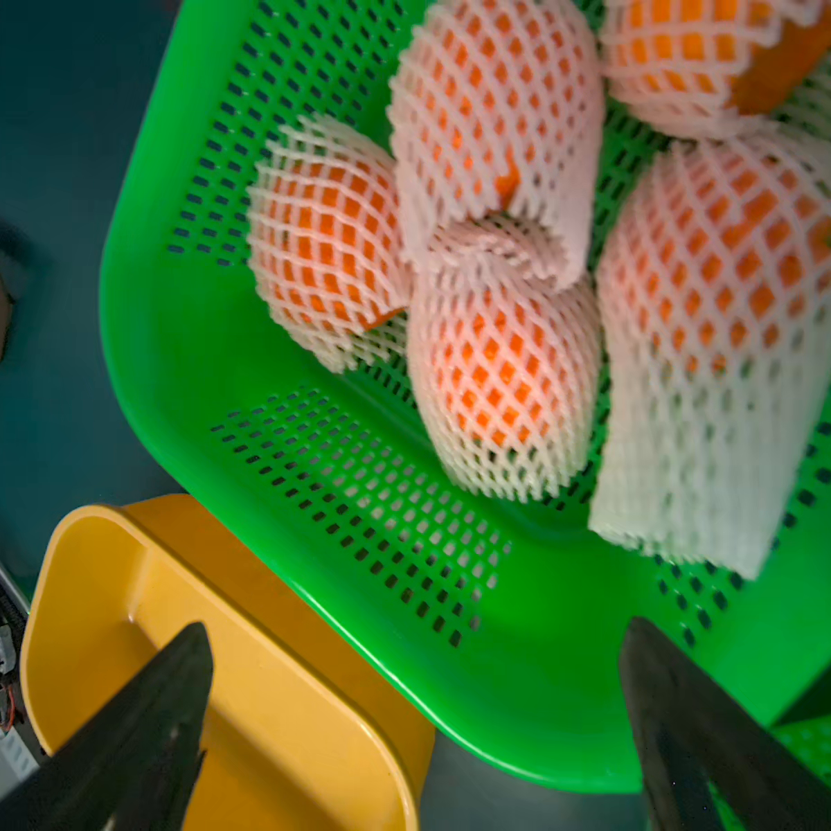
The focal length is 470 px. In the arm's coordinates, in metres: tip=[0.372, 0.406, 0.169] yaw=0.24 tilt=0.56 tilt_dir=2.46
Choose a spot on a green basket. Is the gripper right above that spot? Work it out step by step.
Green basket: at (485, 601)
Going straight down, the gripper lands at: (507, 499)
Gap right in the image ≈ 0.000 m
Gap up in the image ≈ -0.026 m
Image right, in the arm's axes = (cos(yaw), sin(yaw)) = (cos(0.24), sin(0.24)) = (0.971, 0.238)
Image up, in the arm's axes = (-sin(yaw), cos(yaw)) = (-0.238, 0.971)
Move = gap right × image right + gap up × image up = 0.000 × (0.971, 0.238) + (-0.026) × (-0.238, 0.971) = (0.006, -0.025) m
Goal = tip + move = (0.372, 0.406) + (0.006, -0.025) = (0.378, 0.381) m
Distance to move = √(0.006² + (-0.025)²) = 0.026 m
Lined up (within 0.02 m)? 0.026 ≥ 0.02, so no
